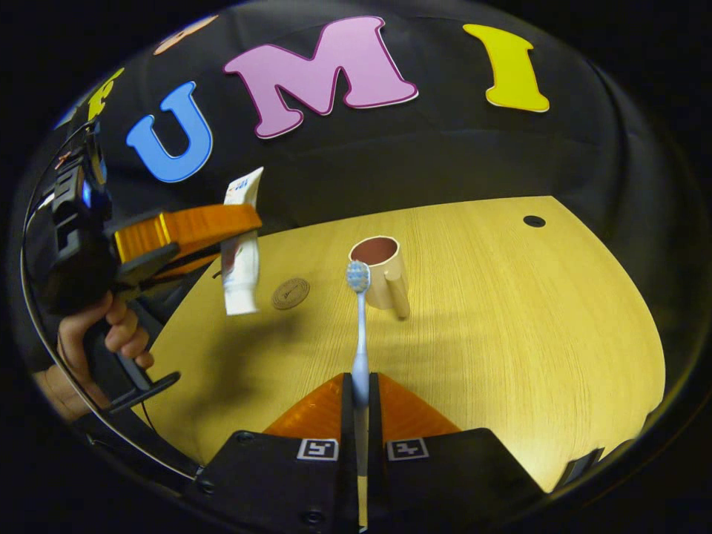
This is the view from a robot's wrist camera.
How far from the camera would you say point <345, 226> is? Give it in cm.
~65.0 cm
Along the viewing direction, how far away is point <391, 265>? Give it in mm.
~321 mm
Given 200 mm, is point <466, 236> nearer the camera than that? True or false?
False
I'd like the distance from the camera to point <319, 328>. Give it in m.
~0.378 m
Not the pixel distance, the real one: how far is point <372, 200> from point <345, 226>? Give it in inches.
~4.5 in
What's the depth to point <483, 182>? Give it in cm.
~51.2 cm
